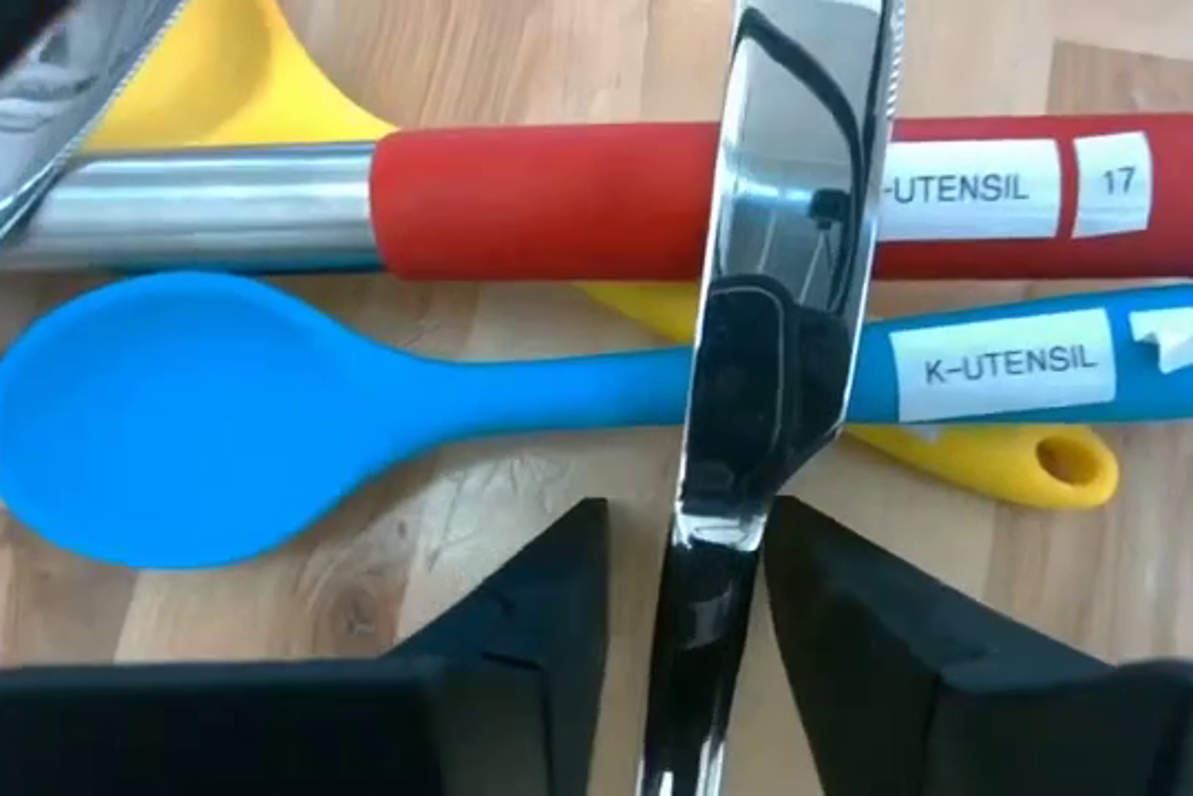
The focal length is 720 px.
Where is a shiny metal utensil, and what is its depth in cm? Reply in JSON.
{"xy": [811, 87], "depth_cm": 8.2}
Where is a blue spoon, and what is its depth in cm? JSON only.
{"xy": [197, 410], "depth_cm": 10.3}
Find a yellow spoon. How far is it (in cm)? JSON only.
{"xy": [272, 102], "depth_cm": 11.3}
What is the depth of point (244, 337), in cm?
10.2
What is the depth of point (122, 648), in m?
0.114
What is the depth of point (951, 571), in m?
0.111
